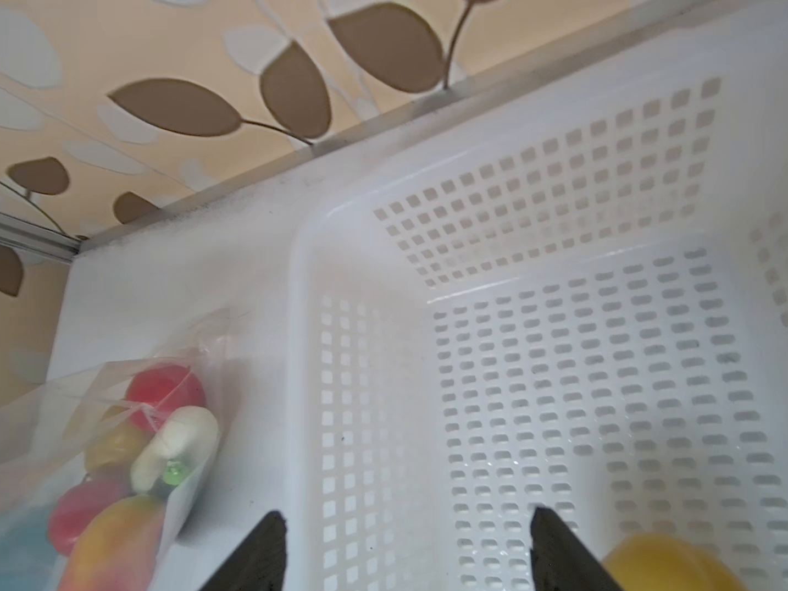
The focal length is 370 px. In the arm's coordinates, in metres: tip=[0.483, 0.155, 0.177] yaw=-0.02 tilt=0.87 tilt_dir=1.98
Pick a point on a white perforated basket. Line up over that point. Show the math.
White perforated basket: pixel (606, 319)
Spot straight below the gripper: (516, 478)
Error right in the image ≈ 0.062 m
Error up in the image ≈ 0.087 m
Image right, in the arm's axes = (cos(yaw), sin(yaw)) = (cos(-0.02), sin(-0.02)) = (1.000, -0.020)
Image up, in the arm's axes = (-sin(yaw), cos(yaw)) = (0.020, 1.000)
Move = error right × image right + error up × image up = 0.062 × (1.000, -0.020) + 0.087 × (0.020, 1.000) = (0.064, 0.086) m
New position = tip + move = (0.483, 0.155) + (0.064, 0.086) = (0.547, 0.241) m
Distance to move = √(0.064² + 0.086²) = 0.107 m
Lined up already (within 0.02 m)? 0.107 ≥ 0.02, so no
